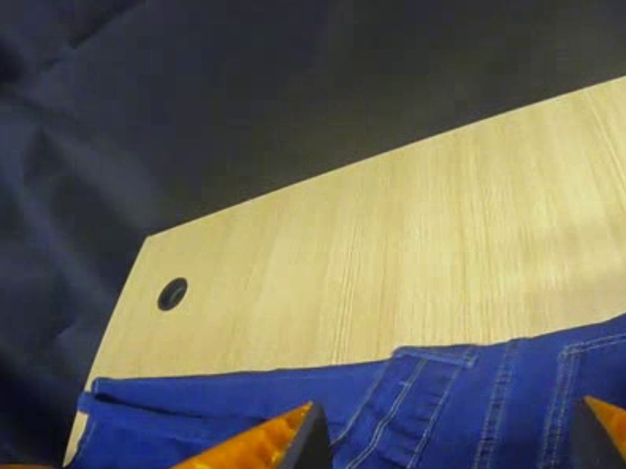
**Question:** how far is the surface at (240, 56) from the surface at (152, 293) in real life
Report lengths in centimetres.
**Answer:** About 35.2 centimetres.

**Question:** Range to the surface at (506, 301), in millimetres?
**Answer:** Roughly 324 millimetres.

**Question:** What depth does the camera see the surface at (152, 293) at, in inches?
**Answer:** It's roughly 24.2 inches from the lens.

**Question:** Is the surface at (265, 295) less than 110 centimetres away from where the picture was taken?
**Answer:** yes

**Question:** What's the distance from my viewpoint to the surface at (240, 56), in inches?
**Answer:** Roughly 16.4 inches.

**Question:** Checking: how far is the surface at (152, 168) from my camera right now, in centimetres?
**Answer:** The depth is 57.1 centimetres.

